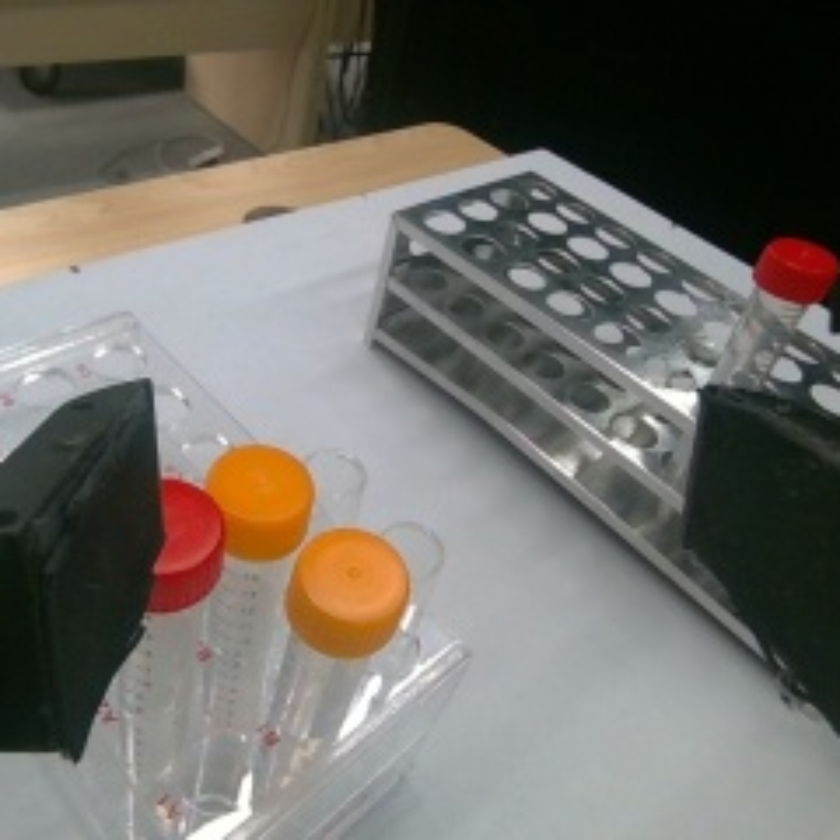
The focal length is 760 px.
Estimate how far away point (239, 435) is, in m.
0.222
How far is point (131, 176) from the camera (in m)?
1.854
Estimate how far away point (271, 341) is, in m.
0.370
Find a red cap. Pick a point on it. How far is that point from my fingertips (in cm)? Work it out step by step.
Where the fingertips would meet: pixel (413, 433), depth ≈ 11.2 cm
Red cap: pixel (796, 271), depth ≈ 22.1 cm
Ahead = object depth − fingertip depth = 22.1 − 11.2 = 10.9 cm
Right of the fingertips ≈ 12.2 cm
Down from the fingertips ≈ -4.6 cm
Straight-line distance = √(ahead² + right² + down²) = √(10.9² + 12.2² + (-4.6)²) = 17.0 cm
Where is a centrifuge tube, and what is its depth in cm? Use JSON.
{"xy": [348, 582], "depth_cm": 13.1}
